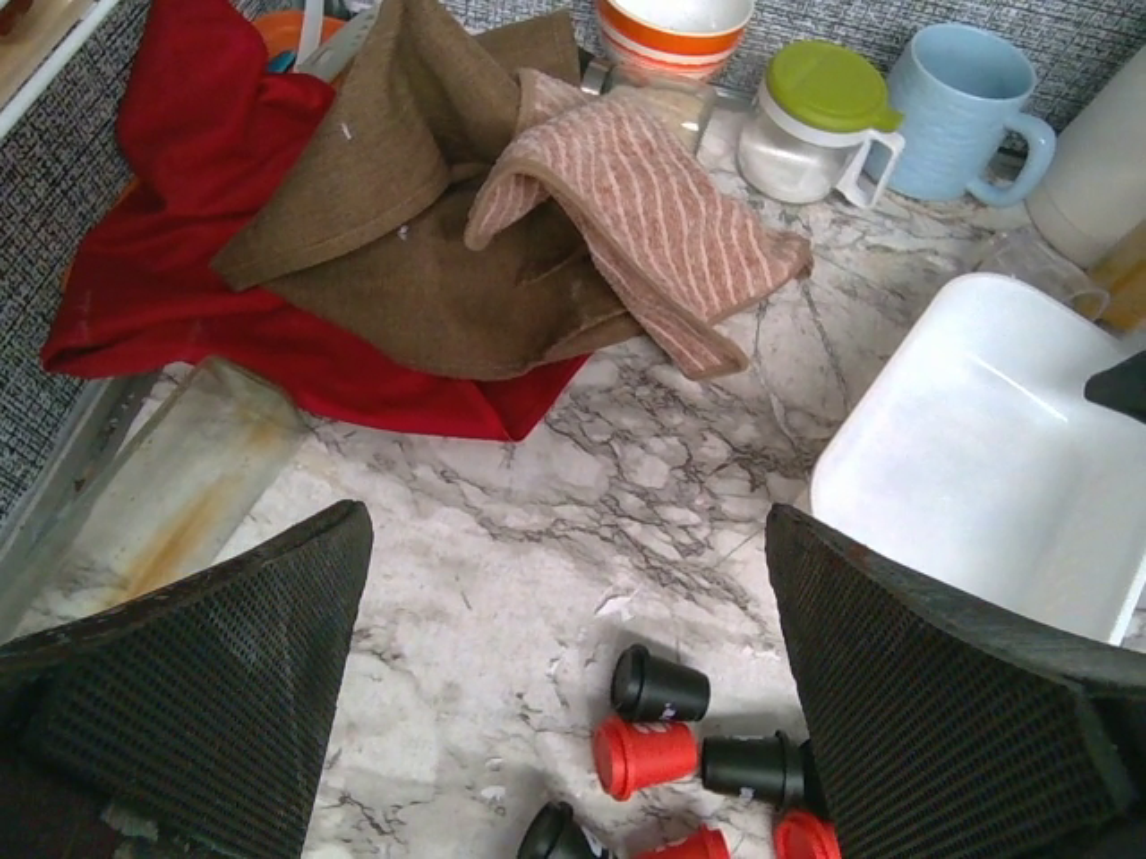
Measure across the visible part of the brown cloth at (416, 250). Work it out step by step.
Real size ≈ 17.0 cm
Edges: (368, 37), (444, 374)
Size in the image = √((444 − 368)² + (374 − 37)²) = 345 px
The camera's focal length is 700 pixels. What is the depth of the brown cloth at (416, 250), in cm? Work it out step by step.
Depth = focal length × real size ÷ size in the image = 700 × 17.0 ÷ 345 = 34.5 cm
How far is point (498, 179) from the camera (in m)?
0.317
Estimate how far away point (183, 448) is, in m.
0.381
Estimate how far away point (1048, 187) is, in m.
0.530
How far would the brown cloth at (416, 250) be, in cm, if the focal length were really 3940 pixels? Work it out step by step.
Depth = focal length × real size ÷ size in the image = 3940 × 17.0 ÷ 345 = 194.1 cm
